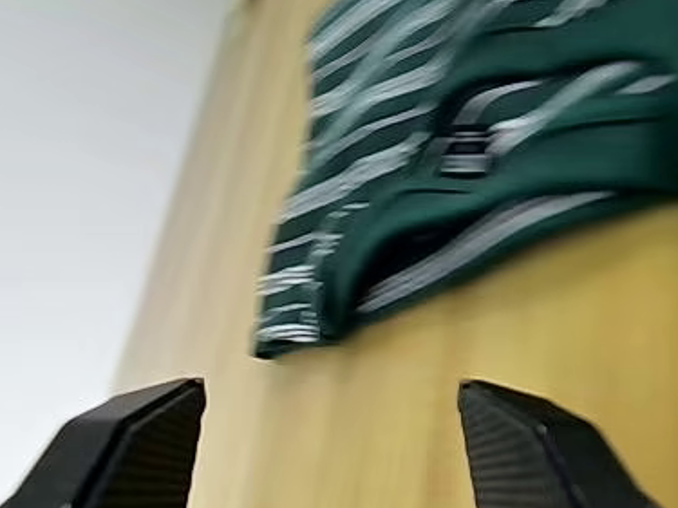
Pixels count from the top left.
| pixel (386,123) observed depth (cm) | 27.2 |
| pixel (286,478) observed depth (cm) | 25.0 |
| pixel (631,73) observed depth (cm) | 16.2 |
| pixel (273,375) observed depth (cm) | 30.1 |
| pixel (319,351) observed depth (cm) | 27.1 |
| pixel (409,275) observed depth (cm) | 21.8 |
